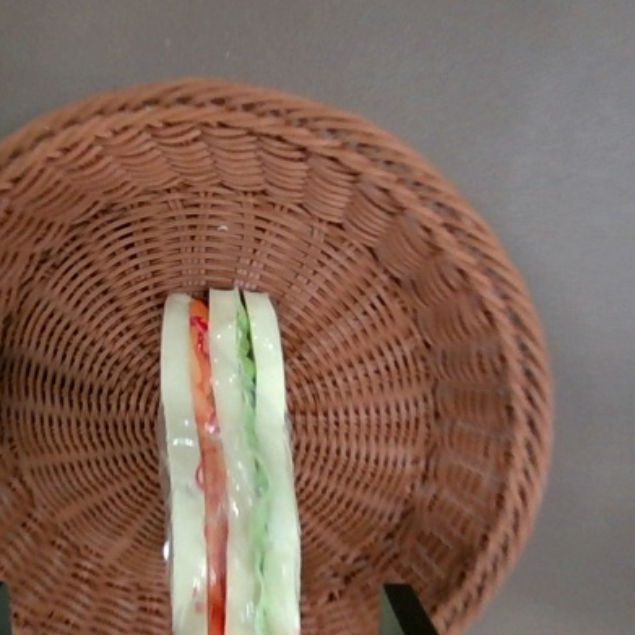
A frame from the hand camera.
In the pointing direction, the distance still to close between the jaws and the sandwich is 74 mm.
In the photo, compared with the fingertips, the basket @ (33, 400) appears higher.
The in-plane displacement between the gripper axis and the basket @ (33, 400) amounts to 94 mm to the left and 22 mm up.
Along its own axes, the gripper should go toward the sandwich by 6 mm to the right and 7 mm up.
